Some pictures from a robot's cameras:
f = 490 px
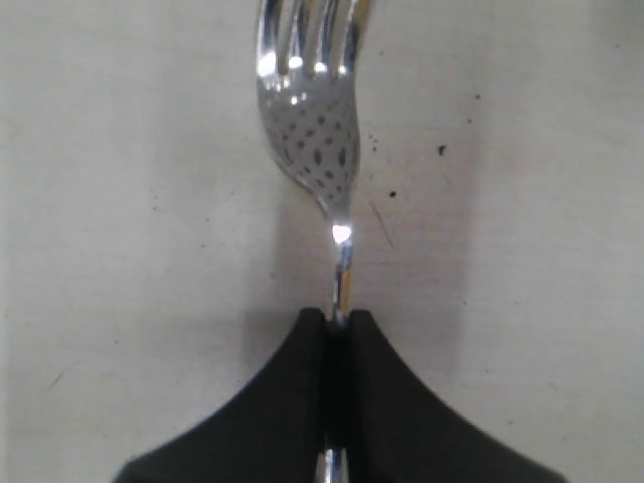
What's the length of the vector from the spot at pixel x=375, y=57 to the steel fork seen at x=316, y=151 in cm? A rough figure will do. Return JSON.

{"value_cm": 3}

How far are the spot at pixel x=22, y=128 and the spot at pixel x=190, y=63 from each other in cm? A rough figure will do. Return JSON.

{"value_cm": 4}

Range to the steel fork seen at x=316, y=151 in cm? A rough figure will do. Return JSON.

{"value_cm": 12}

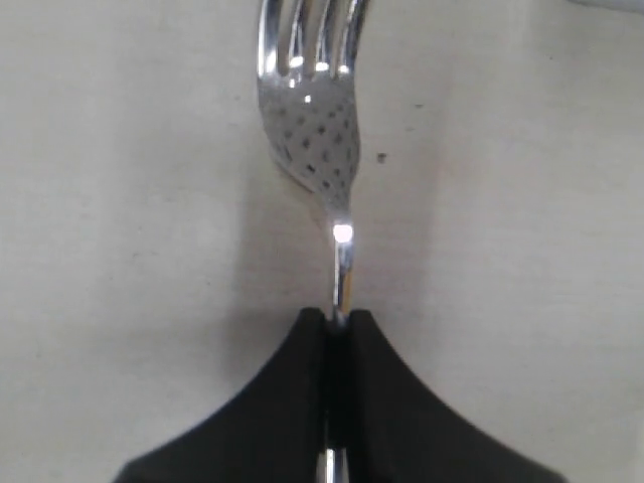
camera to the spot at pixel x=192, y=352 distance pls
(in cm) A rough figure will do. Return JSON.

{"value_cm": 12}

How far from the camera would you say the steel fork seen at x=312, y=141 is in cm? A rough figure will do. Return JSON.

{"value_cm": 12}

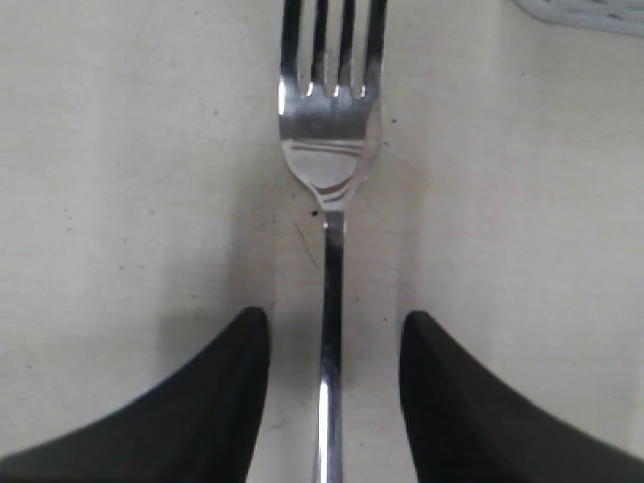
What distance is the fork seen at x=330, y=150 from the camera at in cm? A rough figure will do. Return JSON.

{"value_cm": 12}

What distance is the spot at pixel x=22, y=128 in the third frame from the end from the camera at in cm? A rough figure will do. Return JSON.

{"value_cm": 12}

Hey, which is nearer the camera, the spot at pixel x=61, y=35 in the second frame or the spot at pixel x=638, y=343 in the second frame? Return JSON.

{"value": "spot at pixel x=61, y=35 in the second frame"}

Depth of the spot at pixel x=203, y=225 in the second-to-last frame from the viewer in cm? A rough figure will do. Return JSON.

{"value_cm": 12}

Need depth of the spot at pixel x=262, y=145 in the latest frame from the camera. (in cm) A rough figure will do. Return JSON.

{"value_cm": 12}

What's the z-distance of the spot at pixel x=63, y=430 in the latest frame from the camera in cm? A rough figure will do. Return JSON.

{"value_cm": 12}

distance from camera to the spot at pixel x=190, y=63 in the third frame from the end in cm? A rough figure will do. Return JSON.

{"value_cm": 12}

